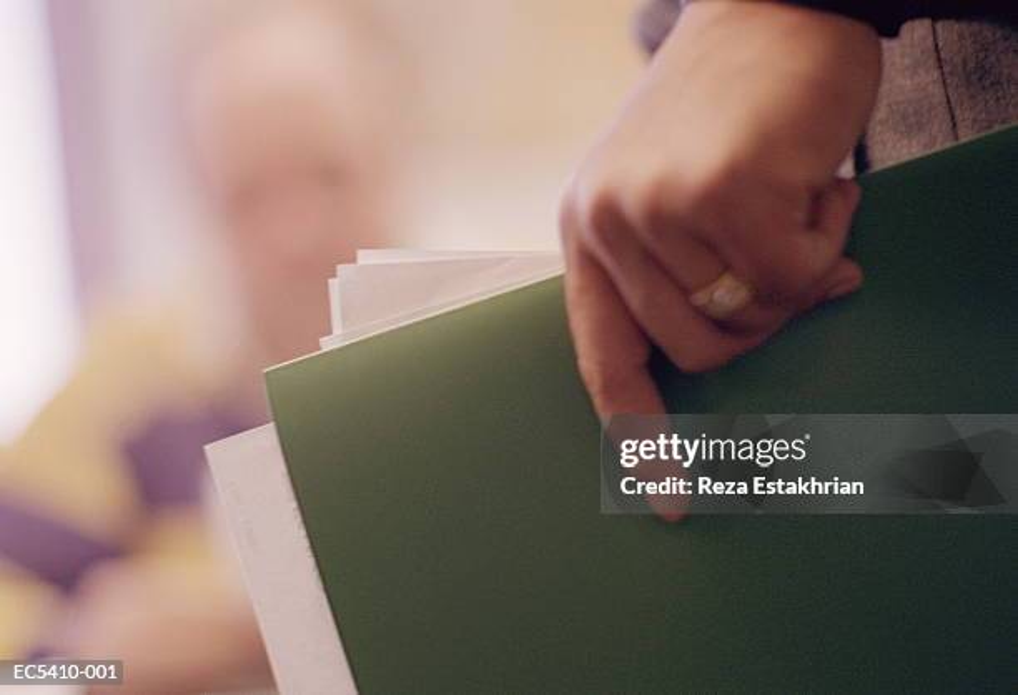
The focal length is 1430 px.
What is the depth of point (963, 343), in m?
0.496
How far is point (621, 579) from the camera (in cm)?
50.5
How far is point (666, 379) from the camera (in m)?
0.492
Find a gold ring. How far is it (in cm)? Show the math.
Pixel: (722, 296)
Endpoints: (692, 305), (751, 290)
Apparent span = sqrt((751 - 692)**2 + (305 - 290)**2) = 61 px
Real span ~ 1.9 cm
Distance = focal length * real span / apparent span = 1430 * 1.9 / 61 = 44.5 cm
